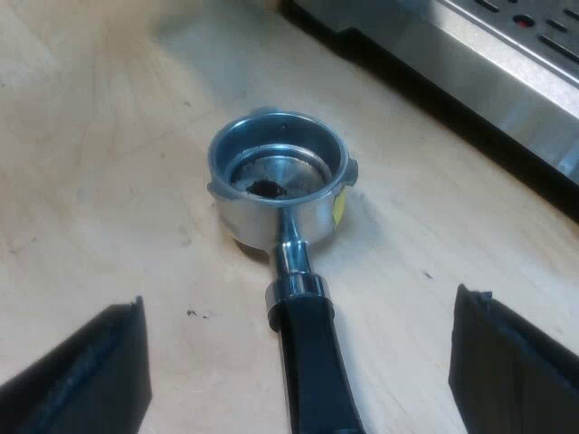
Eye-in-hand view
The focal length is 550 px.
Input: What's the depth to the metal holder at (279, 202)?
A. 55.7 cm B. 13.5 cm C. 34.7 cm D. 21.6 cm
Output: D
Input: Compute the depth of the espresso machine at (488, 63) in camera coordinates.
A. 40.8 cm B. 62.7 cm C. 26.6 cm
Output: C
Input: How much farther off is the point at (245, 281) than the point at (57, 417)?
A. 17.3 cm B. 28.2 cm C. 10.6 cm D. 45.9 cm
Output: A
